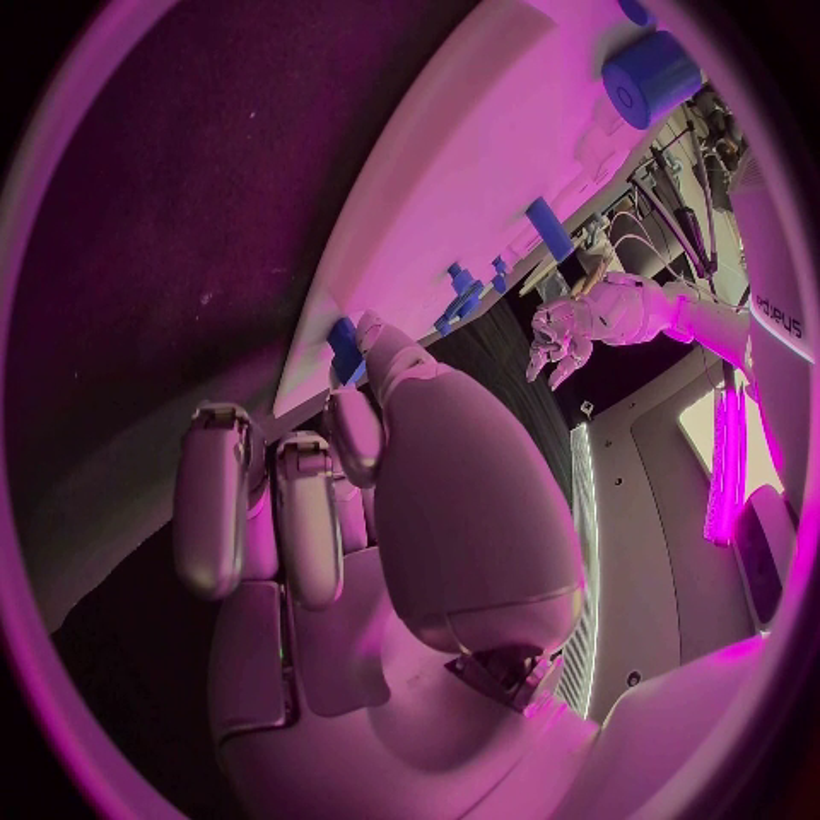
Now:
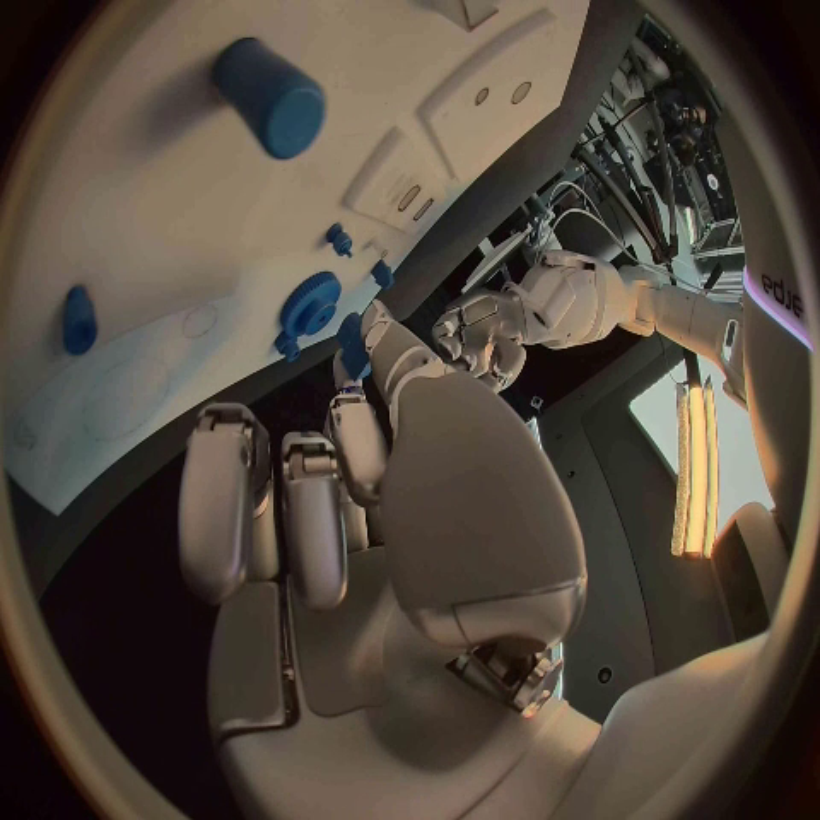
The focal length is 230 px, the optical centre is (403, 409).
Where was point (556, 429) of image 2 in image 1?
[605, 436]
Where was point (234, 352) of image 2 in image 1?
[422, 324]
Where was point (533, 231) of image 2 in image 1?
[589, 237]
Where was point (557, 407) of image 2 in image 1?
[608, 414]
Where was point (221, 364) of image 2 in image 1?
[413, 330]
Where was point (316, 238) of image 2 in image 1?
[489, 261]
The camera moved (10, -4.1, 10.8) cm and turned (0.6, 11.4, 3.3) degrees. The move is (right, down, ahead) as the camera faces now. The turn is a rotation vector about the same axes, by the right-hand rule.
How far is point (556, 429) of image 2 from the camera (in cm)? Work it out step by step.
Match in image 1: (605, 436)
Lens distortion: too large to triangulate
Depth ≈ 230.6 cm
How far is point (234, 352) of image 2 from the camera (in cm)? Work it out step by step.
Match in image 1: (422, 324)
Lens distortion: too large to triangulate
Depth ≈ 15.3 cm
